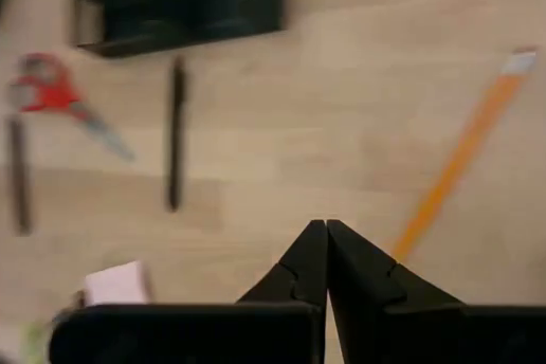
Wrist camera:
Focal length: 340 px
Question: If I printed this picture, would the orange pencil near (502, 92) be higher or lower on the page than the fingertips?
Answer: higher

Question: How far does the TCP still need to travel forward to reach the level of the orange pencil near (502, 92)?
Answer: 14.0cm

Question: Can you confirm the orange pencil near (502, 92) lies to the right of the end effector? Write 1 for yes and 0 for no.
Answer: 1

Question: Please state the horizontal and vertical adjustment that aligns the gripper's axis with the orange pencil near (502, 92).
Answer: right 13.3cm / up 2.8cm

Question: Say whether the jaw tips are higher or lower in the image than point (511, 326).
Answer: higher

